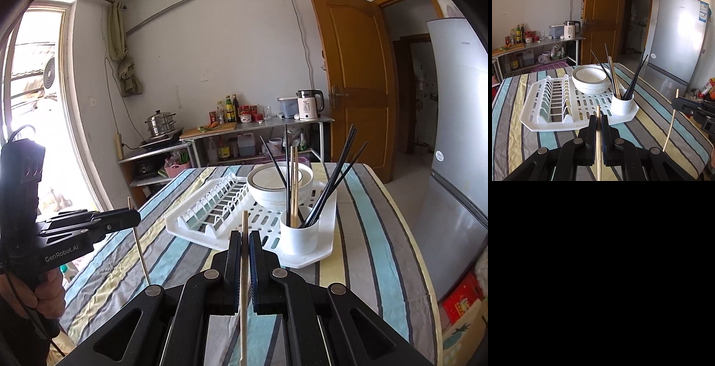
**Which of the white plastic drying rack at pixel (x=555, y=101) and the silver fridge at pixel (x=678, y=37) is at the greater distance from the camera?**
The silver fridge

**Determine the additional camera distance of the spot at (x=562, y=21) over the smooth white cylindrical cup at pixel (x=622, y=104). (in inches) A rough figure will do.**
43 in

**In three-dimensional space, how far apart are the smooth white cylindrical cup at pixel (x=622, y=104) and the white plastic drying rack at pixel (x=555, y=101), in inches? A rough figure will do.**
9 in

